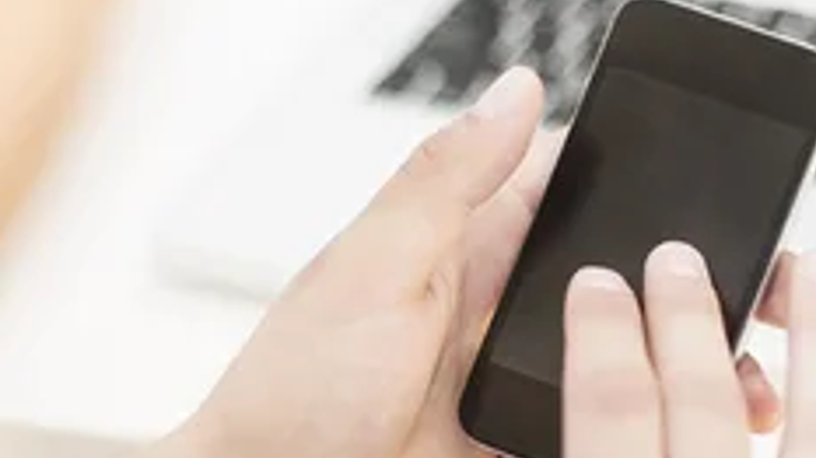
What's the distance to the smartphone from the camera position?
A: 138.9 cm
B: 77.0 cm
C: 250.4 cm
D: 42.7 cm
B
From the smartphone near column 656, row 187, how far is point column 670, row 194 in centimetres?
0.5 cm
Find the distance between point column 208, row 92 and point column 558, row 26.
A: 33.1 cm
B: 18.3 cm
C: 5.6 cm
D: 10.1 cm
D
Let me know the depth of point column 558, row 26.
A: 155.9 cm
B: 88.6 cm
B
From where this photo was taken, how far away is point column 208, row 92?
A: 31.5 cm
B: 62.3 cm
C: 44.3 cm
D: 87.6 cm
D
